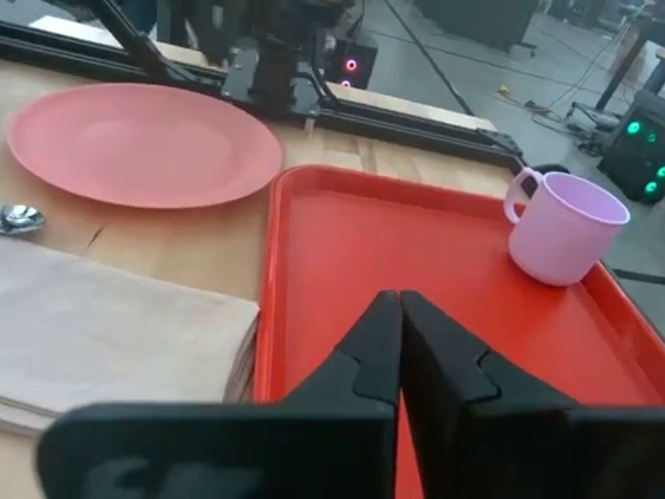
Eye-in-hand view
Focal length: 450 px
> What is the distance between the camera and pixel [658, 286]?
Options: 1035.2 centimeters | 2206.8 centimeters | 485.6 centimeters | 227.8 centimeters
227.8 centimeters
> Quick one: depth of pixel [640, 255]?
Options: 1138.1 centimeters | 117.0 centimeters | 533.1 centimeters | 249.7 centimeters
249.7 centimeters
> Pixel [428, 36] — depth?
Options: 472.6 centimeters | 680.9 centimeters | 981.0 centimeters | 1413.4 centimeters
472.6 centimeters
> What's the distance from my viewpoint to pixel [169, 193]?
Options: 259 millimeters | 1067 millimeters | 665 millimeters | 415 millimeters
415 millimeters
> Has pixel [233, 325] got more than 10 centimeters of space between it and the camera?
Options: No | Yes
Yes
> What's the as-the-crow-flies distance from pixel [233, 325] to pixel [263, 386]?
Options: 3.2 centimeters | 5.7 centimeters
5.7 centimeters
